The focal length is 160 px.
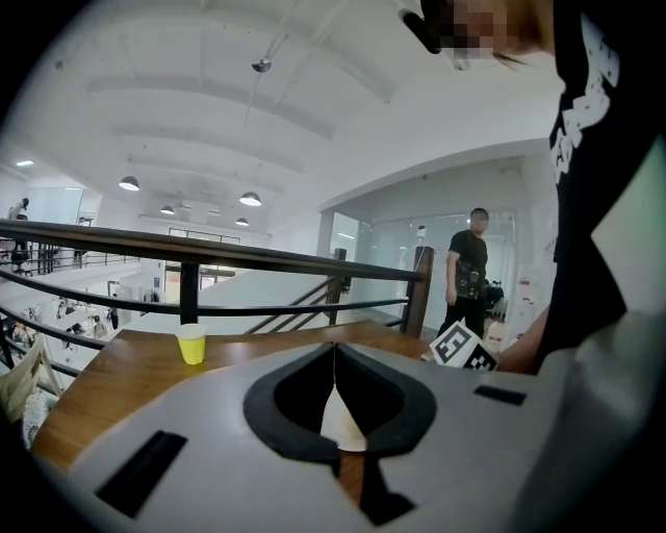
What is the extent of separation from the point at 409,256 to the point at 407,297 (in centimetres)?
250.2

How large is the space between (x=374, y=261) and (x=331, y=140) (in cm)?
313.3

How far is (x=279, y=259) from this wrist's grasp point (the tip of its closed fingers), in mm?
491

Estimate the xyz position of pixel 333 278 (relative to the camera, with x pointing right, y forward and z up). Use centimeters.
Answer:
(2.8, 243.2, -23.5)

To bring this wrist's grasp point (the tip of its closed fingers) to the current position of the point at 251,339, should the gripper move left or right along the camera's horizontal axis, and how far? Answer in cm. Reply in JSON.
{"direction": "left", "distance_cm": 25.4}

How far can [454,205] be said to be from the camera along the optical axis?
2452mm

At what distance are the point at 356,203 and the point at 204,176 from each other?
438.2 centimetres

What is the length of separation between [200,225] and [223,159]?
283.5 centimetres

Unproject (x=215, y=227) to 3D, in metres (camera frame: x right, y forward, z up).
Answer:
(-4.317, 4.996, 1.346)

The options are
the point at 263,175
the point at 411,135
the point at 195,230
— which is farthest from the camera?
the point at 195,230

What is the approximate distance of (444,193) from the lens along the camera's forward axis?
250.5cm

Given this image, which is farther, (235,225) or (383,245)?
(235,225)

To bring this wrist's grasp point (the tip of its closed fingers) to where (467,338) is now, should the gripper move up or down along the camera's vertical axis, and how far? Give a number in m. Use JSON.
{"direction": "down", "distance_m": 0.043}

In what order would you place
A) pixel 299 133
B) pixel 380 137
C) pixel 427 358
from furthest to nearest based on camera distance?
pixel 299 133, pixel 380 137, pixel 427 358

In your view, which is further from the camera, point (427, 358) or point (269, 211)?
point (269, 211)

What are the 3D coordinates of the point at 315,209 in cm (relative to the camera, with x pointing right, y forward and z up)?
(-35.1, 334.4, 118.9)

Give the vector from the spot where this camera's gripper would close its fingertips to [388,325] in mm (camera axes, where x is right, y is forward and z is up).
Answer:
(412, 964, -404)

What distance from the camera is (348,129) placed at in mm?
2442

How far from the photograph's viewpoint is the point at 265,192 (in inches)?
177.16

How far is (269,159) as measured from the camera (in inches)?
129.55

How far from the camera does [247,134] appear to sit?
8.353 ft

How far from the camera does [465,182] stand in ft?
7.037

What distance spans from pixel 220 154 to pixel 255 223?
294.9 centimetres

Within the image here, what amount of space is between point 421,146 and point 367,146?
0.959 m

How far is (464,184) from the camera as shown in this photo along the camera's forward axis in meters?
2.175

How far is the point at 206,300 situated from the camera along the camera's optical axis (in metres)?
1.565

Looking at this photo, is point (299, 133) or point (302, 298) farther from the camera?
point (299, 133)
